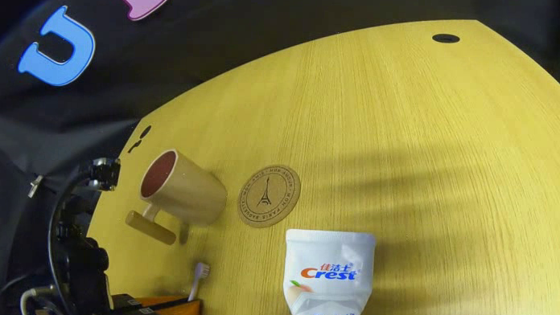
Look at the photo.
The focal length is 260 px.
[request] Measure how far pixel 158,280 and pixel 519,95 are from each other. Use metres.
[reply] They're about 0.631 m apart.
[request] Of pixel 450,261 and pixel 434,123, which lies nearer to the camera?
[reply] Closer: pixel 450,261
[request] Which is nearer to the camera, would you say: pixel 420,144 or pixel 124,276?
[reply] Closer: pixel 420,144
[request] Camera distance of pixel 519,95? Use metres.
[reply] Pixel 519,95 sits about 0.236 m away.
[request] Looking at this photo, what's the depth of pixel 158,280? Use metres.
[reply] I'd estimate 0.337 m.
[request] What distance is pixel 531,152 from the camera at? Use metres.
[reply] 0.186 m or so.
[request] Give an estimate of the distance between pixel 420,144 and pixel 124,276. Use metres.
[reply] The distance is about 0.569 m.
